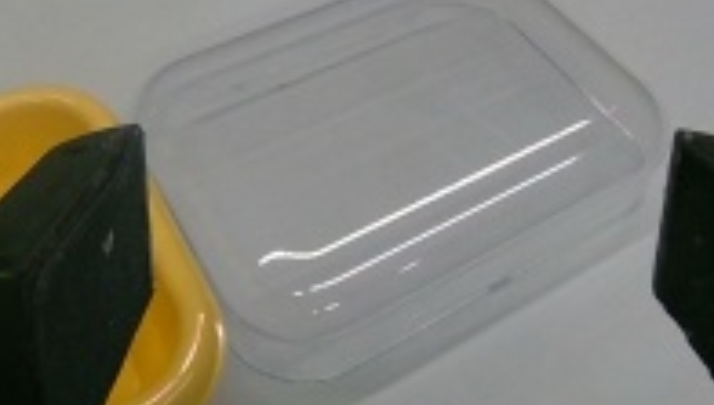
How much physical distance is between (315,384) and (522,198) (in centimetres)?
7.8

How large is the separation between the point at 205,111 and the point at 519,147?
0.305ft

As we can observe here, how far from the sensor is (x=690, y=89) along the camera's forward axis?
0.25 metres

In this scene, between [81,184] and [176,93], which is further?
[176,93]

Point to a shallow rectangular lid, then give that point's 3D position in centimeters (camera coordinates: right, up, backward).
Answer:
(402, 173), at (1.3, 0.9, -22.3)

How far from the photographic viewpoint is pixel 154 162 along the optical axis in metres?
0.22

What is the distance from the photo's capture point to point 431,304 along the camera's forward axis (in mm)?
200

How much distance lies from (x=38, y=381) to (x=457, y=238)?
155 mm

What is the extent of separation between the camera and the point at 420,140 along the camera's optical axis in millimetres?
230

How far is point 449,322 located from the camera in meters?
0.20

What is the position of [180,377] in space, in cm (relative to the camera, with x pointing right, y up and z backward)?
(-3.3, -3.2, -14.8)

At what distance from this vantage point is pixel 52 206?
0.08 metres

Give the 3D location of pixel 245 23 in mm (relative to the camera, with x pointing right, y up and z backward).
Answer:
(-37, 59, -254)

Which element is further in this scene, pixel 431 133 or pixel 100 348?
pixel 431 133

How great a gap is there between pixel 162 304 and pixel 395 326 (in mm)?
61

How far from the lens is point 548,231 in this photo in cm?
21.5

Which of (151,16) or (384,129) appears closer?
(384,129)

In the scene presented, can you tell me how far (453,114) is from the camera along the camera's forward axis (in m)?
0.24
